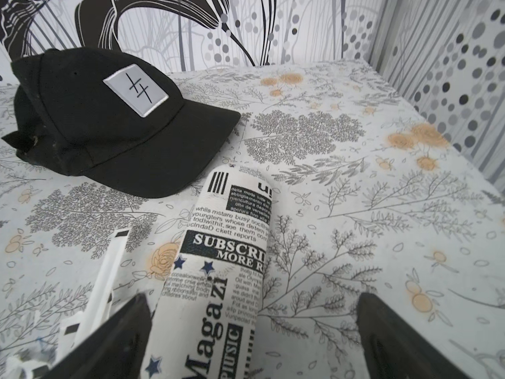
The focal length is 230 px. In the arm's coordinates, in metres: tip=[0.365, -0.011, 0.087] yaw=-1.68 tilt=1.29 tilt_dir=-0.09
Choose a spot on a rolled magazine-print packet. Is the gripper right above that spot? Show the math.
Rolled magazine-print packet: at (228, 247)
Going straight down, the gripper lands at: (259, 349)
Error right in the image ≈ -0.019 m
Error up in the image ≈ 0.045 m
Image right, in the arm's axes = (cos(yaw), sin(yaw)) = (cos(-1.68), sin(-1.68)) = (-0.109, -0.994)
Image up, in the arm's axes = (-sin(yaw), cos(yaw)) = (0.994, -0.109)
Move = error right × image right + error up × image up = -0.019 × (-0.109, -0.994) + 0.045 × (0.994, -0.109) = (0.047, 0.014) m
New position = tip + move = (0.365, -0.011) + (0.047, 0.014) = (0.412, 0.003) m
Distance to move = √(0.047² + 0.014²) = 0.049 m
Lined up (within 0.02 m)? 0.049 ≥ 0.02, so no
